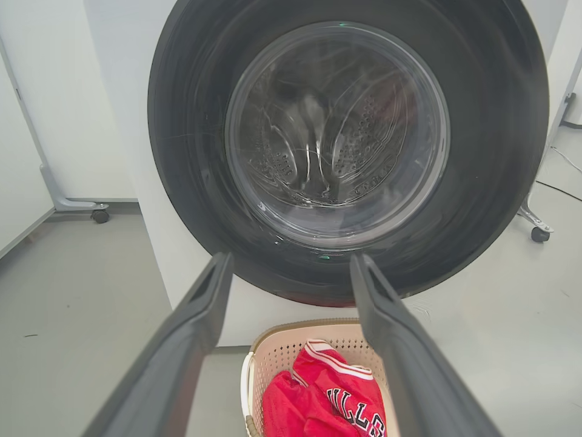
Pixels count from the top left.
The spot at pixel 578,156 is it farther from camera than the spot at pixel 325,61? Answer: yes
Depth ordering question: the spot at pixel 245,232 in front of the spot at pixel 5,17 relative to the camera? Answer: yes
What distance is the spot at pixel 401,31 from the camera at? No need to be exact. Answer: 32 cm
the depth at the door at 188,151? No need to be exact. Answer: 41 cm
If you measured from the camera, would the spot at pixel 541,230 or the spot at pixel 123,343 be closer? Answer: the spot at pixel 123,343
